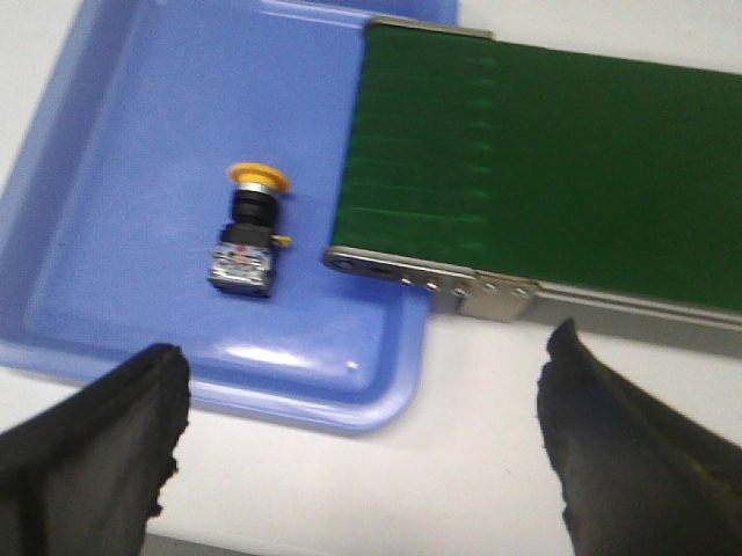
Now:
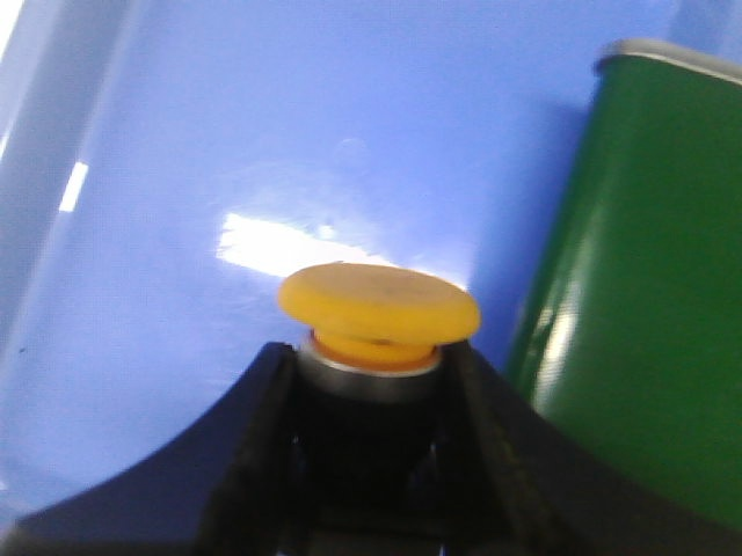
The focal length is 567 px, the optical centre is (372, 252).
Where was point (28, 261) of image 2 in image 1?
[67, 194]
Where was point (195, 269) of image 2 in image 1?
[171, 192]
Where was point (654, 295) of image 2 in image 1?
[408, 125]
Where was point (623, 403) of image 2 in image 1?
[399, 174]
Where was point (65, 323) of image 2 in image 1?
[88, 231]
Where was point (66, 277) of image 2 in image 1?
[90, 204]
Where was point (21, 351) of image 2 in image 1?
[59, 249]
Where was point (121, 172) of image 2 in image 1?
[125, 145]
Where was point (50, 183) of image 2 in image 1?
[82, 150]
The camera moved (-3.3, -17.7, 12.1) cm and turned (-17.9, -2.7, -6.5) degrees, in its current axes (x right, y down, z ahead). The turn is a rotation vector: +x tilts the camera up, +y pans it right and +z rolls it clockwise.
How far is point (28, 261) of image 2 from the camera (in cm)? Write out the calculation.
In image 1: (67, 194)
Lens distortion: small
Corrected for the turn = (67, 194) rotated by (17.9, 2.7, 6.5) degrees = (93, -30)
Parallax in y = -30 - 261 = -291 px
Pixels from centre = -30 - 252 = -282 px
Depth = (focal length · move down - pixels from centre · move ahead) / parallax = (567 · (-17.7) - (-282) · 12.1) / (-291) = (-10035.9 - (-3412.2)) / (-291) = -6623.7 / (-291) = 22.8 cm
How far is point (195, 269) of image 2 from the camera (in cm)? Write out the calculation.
In image 1: (171, 192)
Lens distortion: small
Corrected for the turn = (171, 192) rotated by (17.9, 2.7, 6.5) degrees = (203, -21)
Parallax in y = -21 - 269 = -290 px
Pixels from centre = -21 - 252 = -273 px
Depth = (focal length · move down - pixels from centre · move ahead) / parallax = (567 · (-17.7) - (-273) · 12.1) / (-290) = (-10035.9 - (-3303.3)) / (-290) = -6732.6 / (-290) = 23.2 cm
